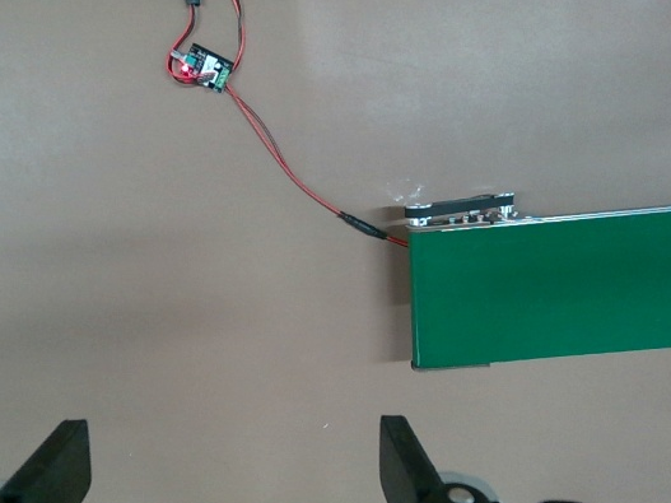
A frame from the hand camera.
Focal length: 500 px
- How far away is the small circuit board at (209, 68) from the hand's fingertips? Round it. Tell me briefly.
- 44 cm.
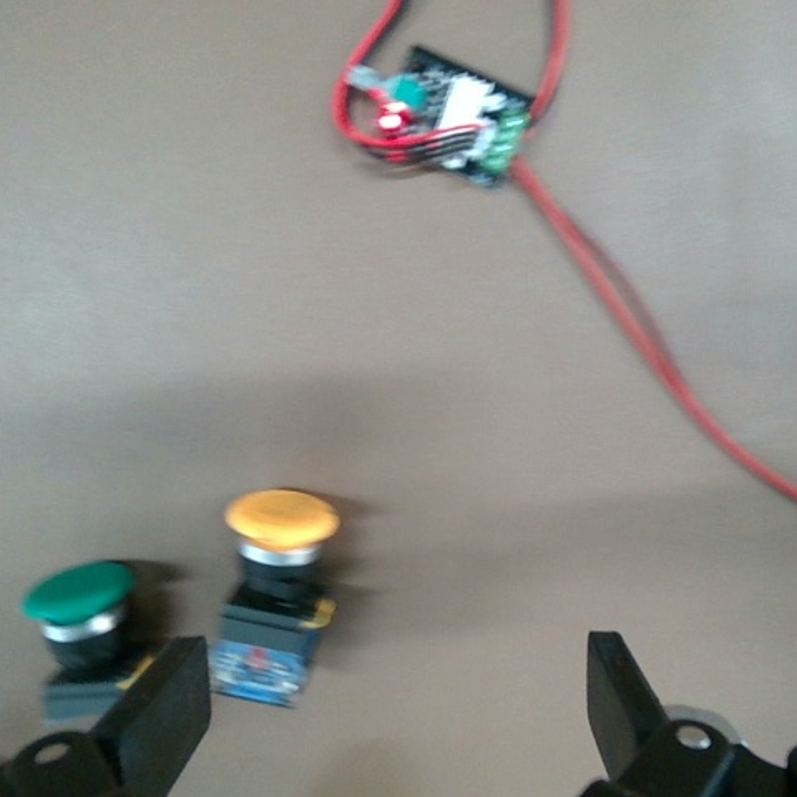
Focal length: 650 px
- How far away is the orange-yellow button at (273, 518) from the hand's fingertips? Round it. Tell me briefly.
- 9 cm.
